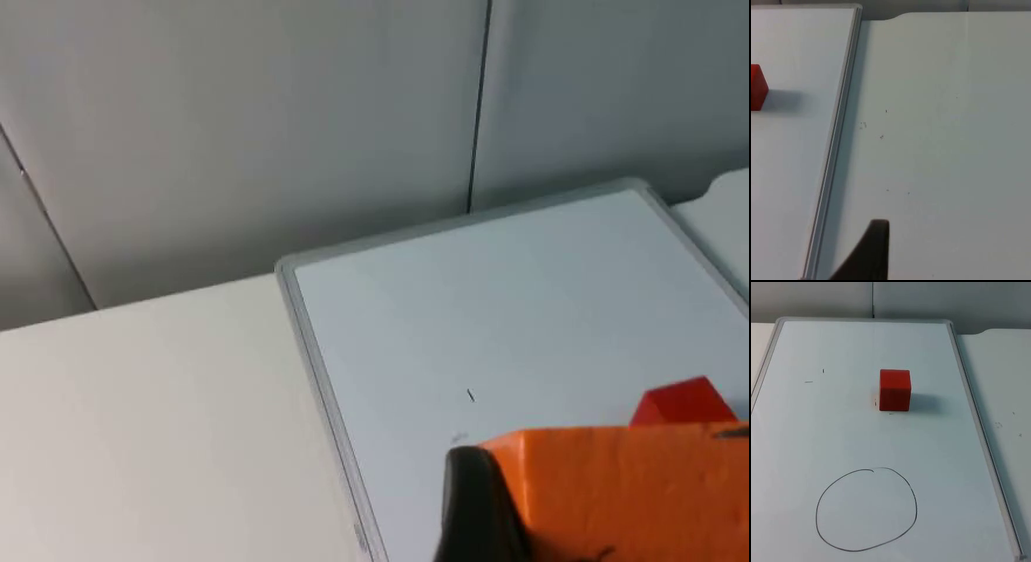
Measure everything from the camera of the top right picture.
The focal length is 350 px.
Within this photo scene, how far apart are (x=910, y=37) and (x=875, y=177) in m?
0.327

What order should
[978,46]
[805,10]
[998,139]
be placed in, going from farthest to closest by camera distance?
[805,10] → [978,46] → [998,139]

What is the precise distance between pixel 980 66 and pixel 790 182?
365 mm

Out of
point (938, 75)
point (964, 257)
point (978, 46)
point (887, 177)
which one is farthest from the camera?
point (978, 46)

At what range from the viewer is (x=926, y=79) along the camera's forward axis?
59.4cm

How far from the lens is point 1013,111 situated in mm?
532

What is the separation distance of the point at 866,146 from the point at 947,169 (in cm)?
11.8

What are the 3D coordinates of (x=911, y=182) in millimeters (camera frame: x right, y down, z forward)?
(27, 56, 457)

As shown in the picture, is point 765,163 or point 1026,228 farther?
point 765,163

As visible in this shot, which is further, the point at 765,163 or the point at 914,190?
the point at 765,163

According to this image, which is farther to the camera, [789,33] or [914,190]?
[789,33]

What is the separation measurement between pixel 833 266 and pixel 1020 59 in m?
0.458

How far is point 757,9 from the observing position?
2.483 feet

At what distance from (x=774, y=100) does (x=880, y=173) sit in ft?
0.722

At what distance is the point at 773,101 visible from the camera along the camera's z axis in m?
0.564

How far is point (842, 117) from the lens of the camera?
53.7 centimetres

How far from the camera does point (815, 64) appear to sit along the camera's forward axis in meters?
0.620

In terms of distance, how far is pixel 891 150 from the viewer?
49.6 cm

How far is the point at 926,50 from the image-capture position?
2.123ft

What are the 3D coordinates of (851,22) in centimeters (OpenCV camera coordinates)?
(-7.6, -22.7, 70.2)

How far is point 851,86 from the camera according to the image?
59.1 cm

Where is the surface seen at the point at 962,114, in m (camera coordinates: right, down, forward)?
(0.108, -0.039, 0.536)

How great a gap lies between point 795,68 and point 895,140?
0.771 feet
